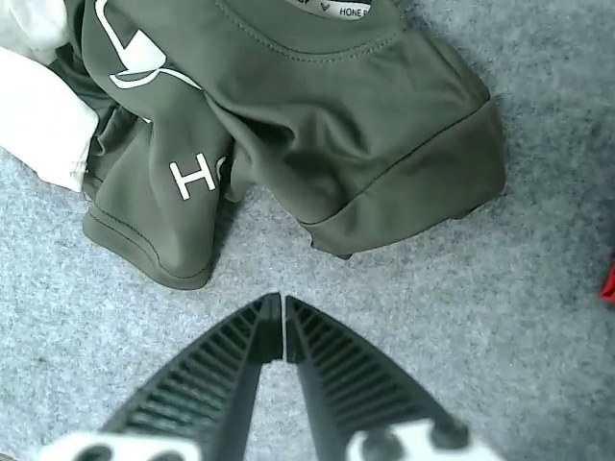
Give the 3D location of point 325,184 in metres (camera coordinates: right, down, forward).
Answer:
(0.009, -0.022, 0.208)

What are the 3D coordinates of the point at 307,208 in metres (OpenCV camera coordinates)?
(0.001, -0.010, 0.196)

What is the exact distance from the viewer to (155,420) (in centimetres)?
8.3

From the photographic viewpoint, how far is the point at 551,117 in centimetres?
22.2

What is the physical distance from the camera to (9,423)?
0.985ft

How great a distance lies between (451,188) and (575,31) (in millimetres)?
103

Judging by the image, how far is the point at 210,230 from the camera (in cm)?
23.4

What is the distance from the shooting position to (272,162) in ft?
0.621

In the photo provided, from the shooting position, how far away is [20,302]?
0.291 m

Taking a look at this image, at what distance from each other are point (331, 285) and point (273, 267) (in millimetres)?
36

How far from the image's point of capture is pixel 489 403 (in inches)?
9.31

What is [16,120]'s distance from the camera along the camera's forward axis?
0.767 feet

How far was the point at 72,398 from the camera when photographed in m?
0.289

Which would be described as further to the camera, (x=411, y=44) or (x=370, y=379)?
(x=411, y=44)

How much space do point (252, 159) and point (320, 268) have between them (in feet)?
0.289

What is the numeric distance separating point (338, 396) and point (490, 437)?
0.624 ft

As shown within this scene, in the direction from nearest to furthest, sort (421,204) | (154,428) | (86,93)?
(154,428), (421,204), (86,93)

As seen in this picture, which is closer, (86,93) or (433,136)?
(433,136)

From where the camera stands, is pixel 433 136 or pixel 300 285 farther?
pixel 300 285

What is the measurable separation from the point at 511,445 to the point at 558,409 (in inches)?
1.24

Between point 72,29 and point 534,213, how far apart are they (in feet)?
0.864

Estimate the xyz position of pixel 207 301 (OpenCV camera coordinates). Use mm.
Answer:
(-61, 43, 266)

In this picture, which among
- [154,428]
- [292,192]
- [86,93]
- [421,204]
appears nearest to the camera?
[154,428]
